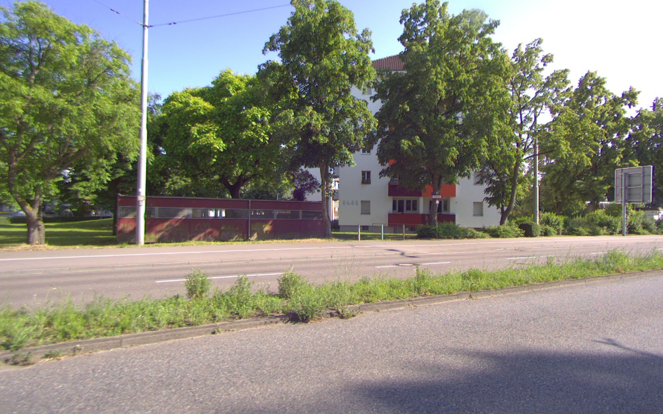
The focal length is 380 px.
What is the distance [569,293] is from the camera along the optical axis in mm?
7000

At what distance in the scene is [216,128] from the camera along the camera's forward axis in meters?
25.3

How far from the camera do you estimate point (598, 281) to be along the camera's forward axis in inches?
324

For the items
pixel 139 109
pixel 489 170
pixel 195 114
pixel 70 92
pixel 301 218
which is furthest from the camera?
pixel 489 170

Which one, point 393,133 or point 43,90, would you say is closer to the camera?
point 43,90

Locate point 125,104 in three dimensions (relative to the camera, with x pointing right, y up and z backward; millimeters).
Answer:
(-7400, 3541, -13695)

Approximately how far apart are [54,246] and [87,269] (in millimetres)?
5090

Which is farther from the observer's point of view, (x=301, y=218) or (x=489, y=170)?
(x=489, y=170)

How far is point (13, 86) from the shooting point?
1219cm

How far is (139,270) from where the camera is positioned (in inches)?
357

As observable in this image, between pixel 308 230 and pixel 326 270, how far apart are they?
44.1ft

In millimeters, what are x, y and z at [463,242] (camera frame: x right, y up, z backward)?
(6980, -1786, -20214)

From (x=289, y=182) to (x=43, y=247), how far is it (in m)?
55.0

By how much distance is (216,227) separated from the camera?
20.2m

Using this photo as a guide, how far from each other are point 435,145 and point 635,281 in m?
13.6

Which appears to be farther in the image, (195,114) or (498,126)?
(195,114)

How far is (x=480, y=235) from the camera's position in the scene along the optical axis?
24544 millimetres

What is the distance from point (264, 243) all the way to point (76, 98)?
9.21m

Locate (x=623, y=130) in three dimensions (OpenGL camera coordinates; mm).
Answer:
(32145, 8092, -41990)

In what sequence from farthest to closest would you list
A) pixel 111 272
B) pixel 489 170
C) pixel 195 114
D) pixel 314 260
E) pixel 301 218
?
pixel 489 170, pixel 195 114, pixel 301 218, pixel 314 260, pixel 111 272

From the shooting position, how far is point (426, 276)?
715 centimetres

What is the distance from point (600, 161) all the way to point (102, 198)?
157 feet

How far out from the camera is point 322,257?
1258 cm
